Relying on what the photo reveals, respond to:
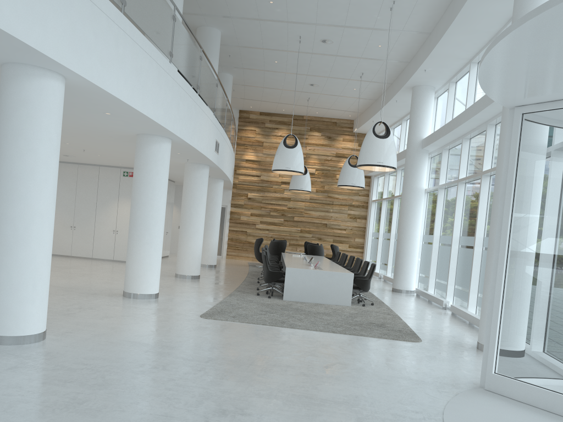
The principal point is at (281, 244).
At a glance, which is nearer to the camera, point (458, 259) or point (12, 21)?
point (12, 21)

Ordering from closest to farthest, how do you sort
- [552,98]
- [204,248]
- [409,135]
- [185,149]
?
[552,98] → [185,149] → [409,135] → [204,248]

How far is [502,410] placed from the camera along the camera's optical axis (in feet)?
15.6

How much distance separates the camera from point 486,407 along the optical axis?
480 cm

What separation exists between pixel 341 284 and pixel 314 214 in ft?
37.5

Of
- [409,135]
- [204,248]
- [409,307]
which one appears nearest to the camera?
[409,307]

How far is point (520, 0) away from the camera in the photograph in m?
7.23

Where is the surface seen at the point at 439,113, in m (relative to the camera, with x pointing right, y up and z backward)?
(4.79, 3.98, -14.77)

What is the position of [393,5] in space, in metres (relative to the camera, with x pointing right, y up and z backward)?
(2.47, 5.28, -10.73)

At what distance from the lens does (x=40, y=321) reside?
18.6 ft

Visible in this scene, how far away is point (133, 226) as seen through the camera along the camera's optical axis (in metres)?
9.19

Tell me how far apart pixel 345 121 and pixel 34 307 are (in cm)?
1820

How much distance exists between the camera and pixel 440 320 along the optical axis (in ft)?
32.8

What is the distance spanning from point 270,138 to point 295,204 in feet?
10.4

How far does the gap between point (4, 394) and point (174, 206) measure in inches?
726

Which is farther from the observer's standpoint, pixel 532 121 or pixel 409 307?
pixel 409 307

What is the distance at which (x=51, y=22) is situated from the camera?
16.3 ft

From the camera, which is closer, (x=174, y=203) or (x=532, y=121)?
(x=532, y=121)

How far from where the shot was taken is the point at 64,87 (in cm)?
571

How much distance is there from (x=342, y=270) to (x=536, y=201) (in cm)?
655

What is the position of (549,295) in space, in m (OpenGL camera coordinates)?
(2.71, -0.52, -4.94)

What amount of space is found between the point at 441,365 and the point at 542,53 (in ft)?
13.0

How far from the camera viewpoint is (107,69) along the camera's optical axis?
20.1 feet
